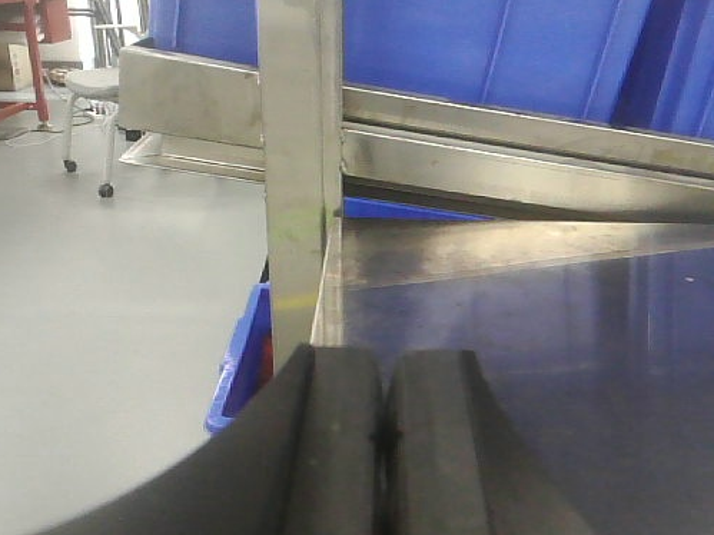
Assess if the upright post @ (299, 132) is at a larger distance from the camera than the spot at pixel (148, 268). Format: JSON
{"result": false}

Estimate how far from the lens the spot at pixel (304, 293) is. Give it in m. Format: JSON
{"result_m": 0.653}

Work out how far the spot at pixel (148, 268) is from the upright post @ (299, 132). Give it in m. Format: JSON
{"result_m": 1.608}

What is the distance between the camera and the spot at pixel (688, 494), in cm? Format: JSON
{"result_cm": 31.1}

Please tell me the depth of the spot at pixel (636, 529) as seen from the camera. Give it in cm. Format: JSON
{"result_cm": 29.3}

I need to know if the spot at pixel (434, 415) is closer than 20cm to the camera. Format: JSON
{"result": true}

